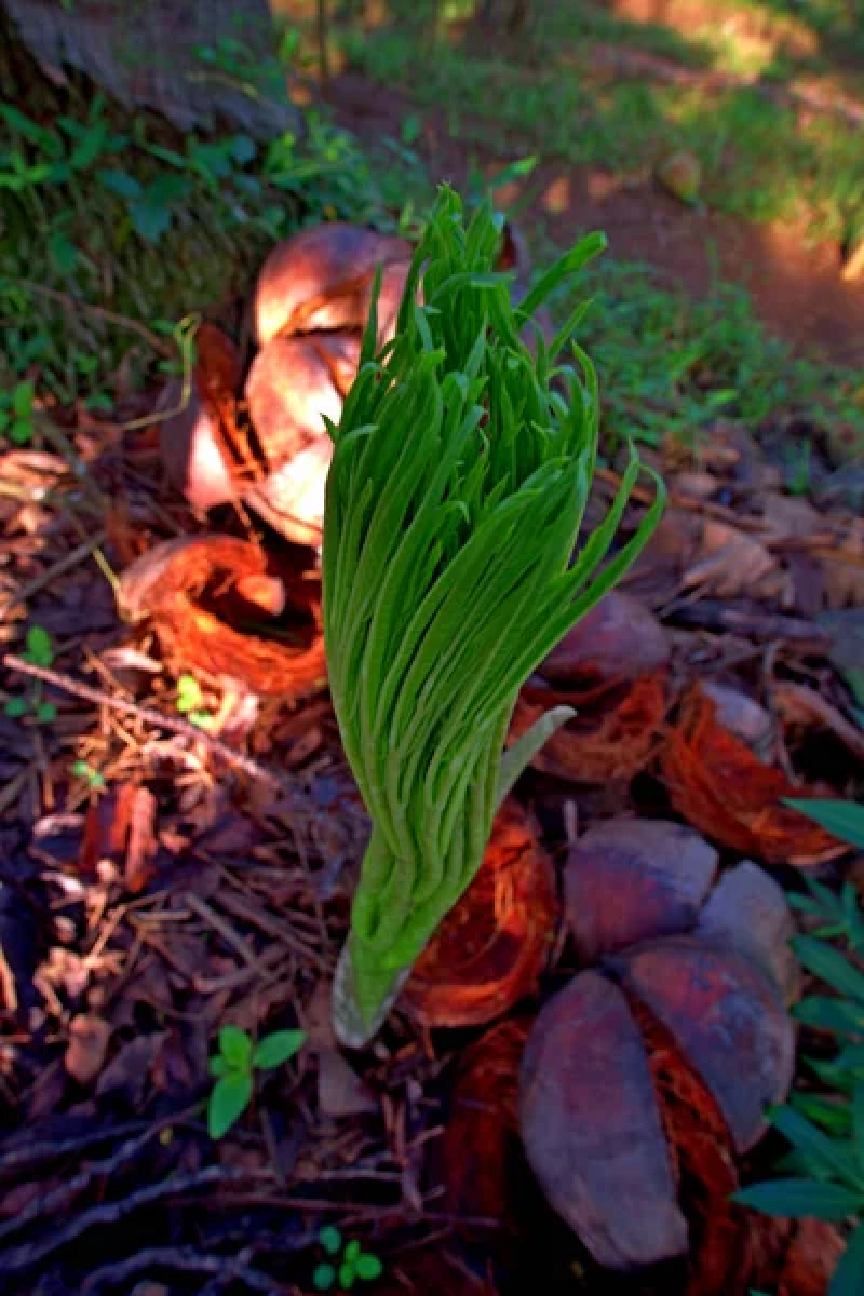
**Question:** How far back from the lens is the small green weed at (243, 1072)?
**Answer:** 66.3 centimeters.

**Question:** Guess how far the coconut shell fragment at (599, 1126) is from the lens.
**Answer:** 59.8 centimeters.

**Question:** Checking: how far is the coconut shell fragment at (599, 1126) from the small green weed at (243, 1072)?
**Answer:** 20.4 centimeters.

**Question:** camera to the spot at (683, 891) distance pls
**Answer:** 68.5 centimeters.

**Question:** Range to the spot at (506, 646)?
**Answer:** 46.2 centimeters.

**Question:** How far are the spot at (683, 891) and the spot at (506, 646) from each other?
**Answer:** 29.1 centimeters.

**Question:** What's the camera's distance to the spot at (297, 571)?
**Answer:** 81.6 centimeters.

